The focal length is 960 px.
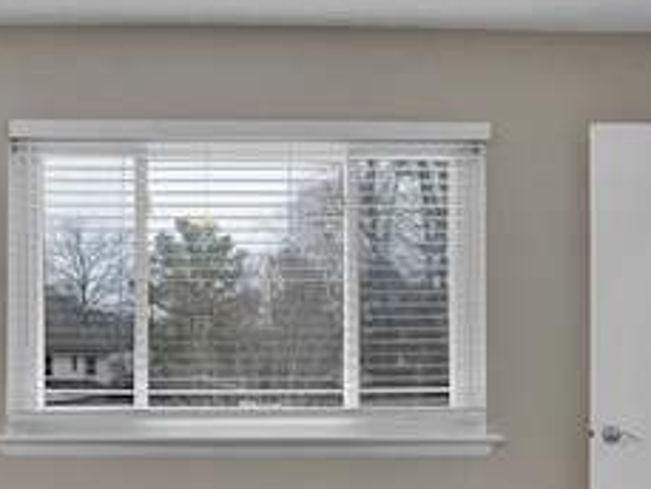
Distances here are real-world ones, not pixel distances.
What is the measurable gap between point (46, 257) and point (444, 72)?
165 cm

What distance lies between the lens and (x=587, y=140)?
12.7 feet

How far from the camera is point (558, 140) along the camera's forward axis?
12.7ft

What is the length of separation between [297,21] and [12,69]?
3.52 ft

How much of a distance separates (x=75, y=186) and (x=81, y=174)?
0.16ft

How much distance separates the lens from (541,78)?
12.8 ft

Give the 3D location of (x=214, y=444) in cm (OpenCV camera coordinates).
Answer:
(-41, 74, 344)

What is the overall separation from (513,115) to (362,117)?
1.88 feet

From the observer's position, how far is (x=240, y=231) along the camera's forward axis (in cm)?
367

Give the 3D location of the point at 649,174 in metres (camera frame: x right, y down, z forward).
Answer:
(1.17, -0.23, 3.76)

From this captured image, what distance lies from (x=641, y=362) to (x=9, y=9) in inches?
103

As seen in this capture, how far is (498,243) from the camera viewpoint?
3.76 meters

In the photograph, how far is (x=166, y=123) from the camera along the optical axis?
362cm

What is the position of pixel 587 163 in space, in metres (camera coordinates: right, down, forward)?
(0.97, -0.28, 3.86)

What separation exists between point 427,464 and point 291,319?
2.46ft

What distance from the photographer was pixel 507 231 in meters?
3.78

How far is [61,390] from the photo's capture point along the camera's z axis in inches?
137

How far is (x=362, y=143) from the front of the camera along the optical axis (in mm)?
3747
